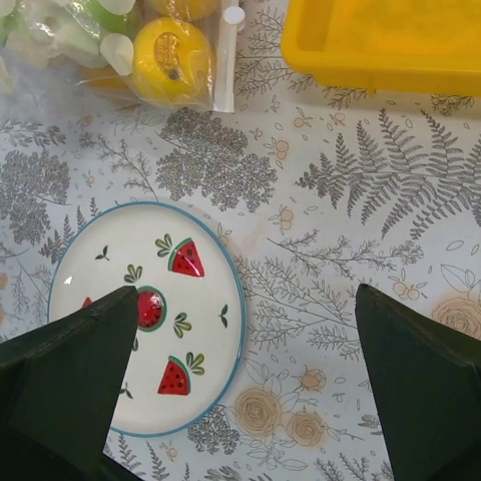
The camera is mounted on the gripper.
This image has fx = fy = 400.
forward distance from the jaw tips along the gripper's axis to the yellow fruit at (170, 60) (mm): 194
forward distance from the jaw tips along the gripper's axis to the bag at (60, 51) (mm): 213
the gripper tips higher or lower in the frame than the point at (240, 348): higher
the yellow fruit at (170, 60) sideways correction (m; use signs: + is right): -0.055
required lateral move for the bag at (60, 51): left
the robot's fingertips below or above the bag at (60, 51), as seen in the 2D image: below
